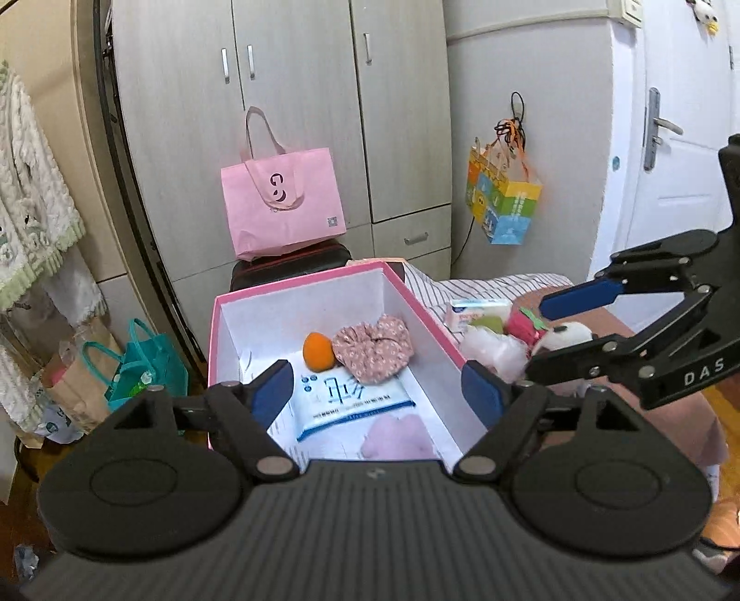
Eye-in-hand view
**Question:** Can you measure the spot at pixel 531,90 to the wipes packet seen at 472,310?
Options: 45.2 cm | 17.6 cm | 28.2 cm | 72.4 cm
**Answer:** 72.4 cm

**Question:** Give the range difference of the spot at pixel 479,236 relative to the wipes packet seen at 472,310.
Options: 136.8 cm | 28.5 cm | 48.0 cm | 81.1 cm
**Answer:** 81.1 cm

**Question:** Determine whether the spot at pixel 531,90 is positioned at a distance of less than 120 cm from the camera.
Options: No | Yes
**Answer:** Yes

**Question:** Please report the distance between the lens and the pink box seen at 430,324.
Options: 50.1 cm | 20.4 cm | 32.0 cm | 13.1 cm
**Answer:** 32.0 cm

**Question:** The spot at pixel 630,484 closer than 10 cm to the lens?
Options: Yes | No
**Answer:** Yes

**Question:** How far does the camera sit from the bed seen at 597,319?
Options: 31.0 cm | 45.9 cm | 14.2 cm | 21.0 cm
**Answer:** 45.9 cm

**Question:** So how far away from us is the spot at pixel 206,317 in this picture?
Options: 169.2 cm | 418.2 cm | 107.6 cm | 266.0 cm
**Answer:** 107.6 cm

**Question:** which is nearer, the spot at pixel 207,123 or the spot at pixel 581,159
Options: the spot at pixel 207,123 | the spot at pixel 581,159
**Answer:** the spot at pixel 581,159

